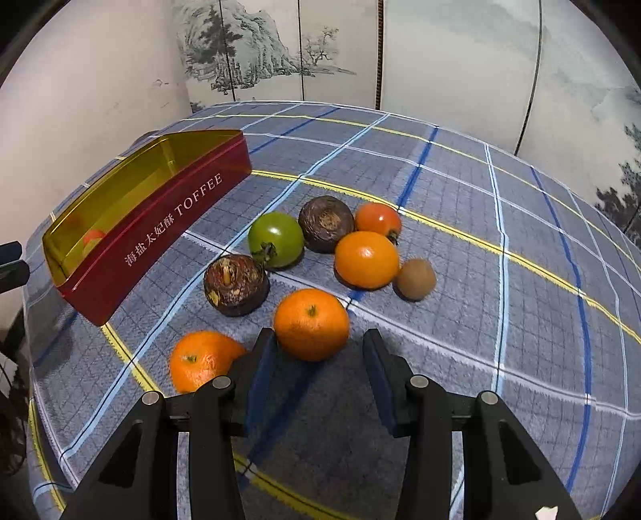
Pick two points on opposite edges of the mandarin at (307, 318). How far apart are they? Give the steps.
True size ≈ 3.7 cm
Endpoints: (291, 293), (331, 356)
Apparent size = √((331 - 291)² + (356 - 293)²) = 75 px
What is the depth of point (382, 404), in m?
0.077
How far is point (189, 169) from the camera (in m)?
0.177
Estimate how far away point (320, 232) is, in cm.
16.1
